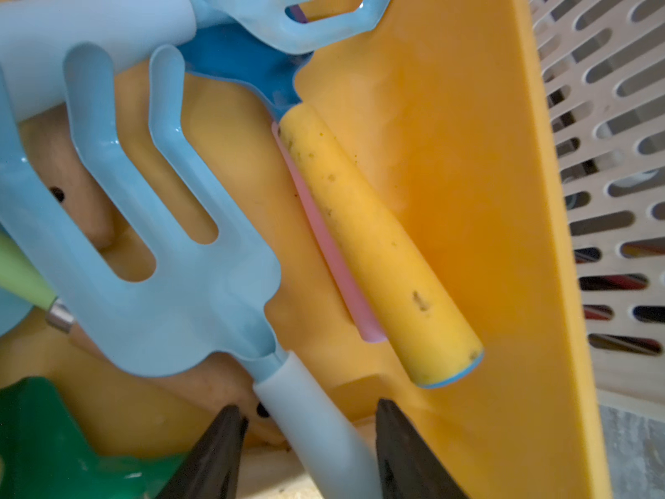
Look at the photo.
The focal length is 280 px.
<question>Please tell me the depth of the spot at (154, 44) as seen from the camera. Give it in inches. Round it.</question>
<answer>approx. 4 inches</answer>
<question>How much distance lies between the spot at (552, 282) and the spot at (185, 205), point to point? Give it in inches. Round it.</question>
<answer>approx. 5 inches</answer>
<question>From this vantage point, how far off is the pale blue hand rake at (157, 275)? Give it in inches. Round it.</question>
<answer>approx. 3 inches</answer>
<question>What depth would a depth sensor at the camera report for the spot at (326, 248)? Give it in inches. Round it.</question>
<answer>approx. 5 inches</answer>
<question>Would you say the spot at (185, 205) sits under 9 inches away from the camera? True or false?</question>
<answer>true</answer>
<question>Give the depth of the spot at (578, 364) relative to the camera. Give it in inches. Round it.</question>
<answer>approx. 3 inches</answer>
